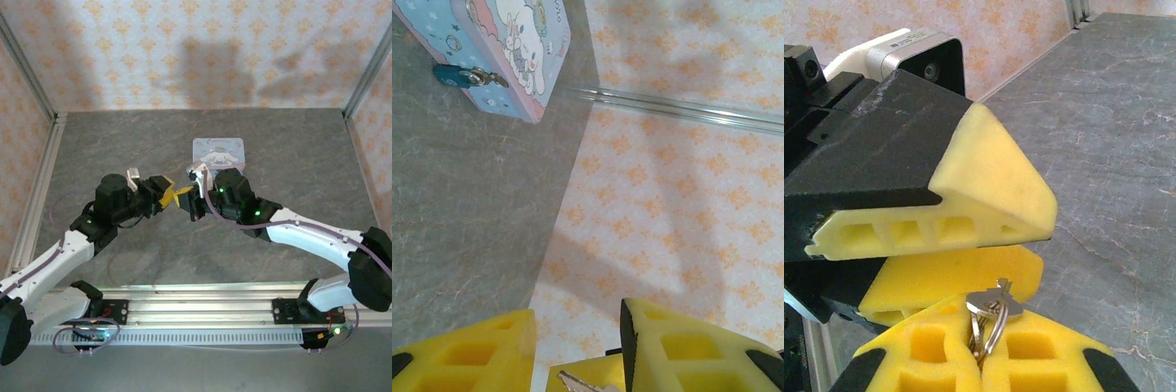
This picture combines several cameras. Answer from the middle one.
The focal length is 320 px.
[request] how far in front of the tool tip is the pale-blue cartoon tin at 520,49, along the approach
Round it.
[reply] 0.25 m
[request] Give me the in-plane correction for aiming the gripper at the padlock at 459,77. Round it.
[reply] Left 0.11 m and up 0.04 m
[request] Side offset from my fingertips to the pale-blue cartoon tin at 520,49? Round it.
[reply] Left 0.05 m
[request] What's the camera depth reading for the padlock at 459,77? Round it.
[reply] 0.29 m
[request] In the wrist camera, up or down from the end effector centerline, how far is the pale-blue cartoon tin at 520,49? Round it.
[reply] Up 0.07 m
